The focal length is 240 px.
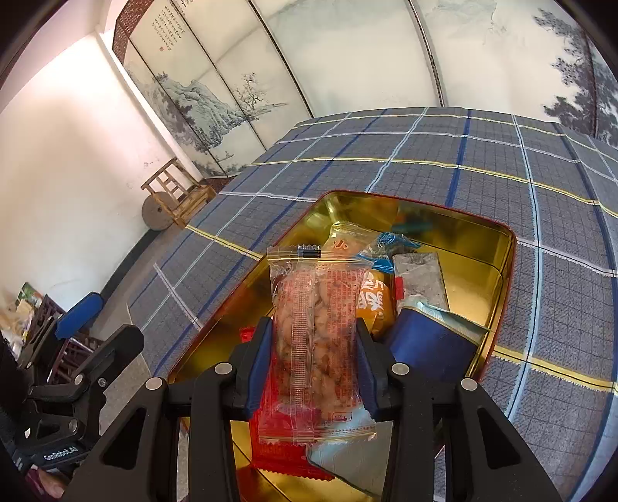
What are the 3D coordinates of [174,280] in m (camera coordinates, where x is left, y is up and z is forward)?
(0.217, -0.030, 0.335)

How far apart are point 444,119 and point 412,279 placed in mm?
396

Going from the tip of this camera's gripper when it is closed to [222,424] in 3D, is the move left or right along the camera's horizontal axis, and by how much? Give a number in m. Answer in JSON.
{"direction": "left", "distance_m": 0.025}

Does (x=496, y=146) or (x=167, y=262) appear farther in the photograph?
(x=167, y=262)

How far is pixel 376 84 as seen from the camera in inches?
21.62

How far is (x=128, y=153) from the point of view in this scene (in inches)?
76.11

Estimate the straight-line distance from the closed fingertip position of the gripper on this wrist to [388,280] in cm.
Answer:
6.6

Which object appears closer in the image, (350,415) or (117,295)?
(350,415)

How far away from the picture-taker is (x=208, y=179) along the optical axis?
5.962 ft

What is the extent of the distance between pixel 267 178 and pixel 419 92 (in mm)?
510

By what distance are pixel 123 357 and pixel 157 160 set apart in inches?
119.88

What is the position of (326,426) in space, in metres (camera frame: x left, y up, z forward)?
(-0.008, -0.078, 0.093)

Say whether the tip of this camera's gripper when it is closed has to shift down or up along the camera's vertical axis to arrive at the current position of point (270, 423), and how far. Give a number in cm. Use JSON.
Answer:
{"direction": "down", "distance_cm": 4.4}

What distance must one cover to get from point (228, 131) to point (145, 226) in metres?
1.983

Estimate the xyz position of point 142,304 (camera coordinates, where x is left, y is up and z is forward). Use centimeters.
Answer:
(29.4, -7.4, 33.9)

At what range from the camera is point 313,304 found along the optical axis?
0.114 metres

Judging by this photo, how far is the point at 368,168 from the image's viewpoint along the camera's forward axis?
31.6 cm

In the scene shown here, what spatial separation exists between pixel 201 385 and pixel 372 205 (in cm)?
18.4

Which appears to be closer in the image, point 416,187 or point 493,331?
point 493,331

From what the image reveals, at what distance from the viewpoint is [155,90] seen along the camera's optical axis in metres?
1.050

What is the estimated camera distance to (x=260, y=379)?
0.082 m

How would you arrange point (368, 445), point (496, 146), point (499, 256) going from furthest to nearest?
point (496, 146)
point (499, 256)
point (368, 445)

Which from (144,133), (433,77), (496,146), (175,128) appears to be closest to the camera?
(496,146)

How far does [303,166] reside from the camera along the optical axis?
15.82 inches

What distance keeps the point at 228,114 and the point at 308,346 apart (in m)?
1.369

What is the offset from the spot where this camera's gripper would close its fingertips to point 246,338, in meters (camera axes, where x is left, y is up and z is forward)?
(0.046, -0.017, 0.027)

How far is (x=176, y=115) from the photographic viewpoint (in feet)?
4.010
